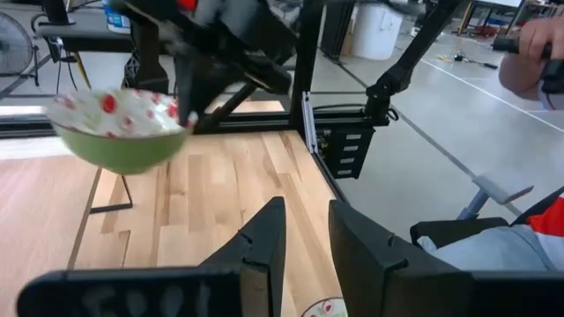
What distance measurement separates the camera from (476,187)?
2003 millimetres

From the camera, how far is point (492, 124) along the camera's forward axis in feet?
9.468

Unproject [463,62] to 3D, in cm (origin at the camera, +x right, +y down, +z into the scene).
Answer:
(296.6, -163.1, 466.8)

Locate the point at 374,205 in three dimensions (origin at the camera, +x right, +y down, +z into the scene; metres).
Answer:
(0.550, 0.270, 1.750)

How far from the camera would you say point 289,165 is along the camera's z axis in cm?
62.6

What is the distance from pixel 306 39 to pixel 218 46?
1.238ft

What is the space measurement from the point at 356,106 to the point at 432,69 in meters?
4.100

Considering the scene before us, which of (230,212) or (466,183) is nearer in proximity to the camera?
(230,212)

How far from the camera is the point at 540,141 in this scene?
8.901ft

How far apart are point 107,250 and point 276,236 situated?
1.447 feet

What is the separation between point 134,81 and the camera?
55.6 cm

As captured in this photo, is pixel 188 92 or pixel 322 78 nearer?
pixel 188 92

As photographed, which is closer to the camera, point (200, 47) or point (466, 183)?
point (200, 47)

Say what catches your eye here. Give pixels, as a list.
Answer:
- held bowl [119, 132]

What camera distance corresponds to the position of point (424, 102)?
3168 millimetres

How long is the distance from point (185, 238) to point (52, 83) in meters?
3.089

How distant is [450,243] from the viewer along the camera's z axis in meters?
0.825

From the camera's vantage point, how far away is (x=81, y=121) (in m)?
0.257
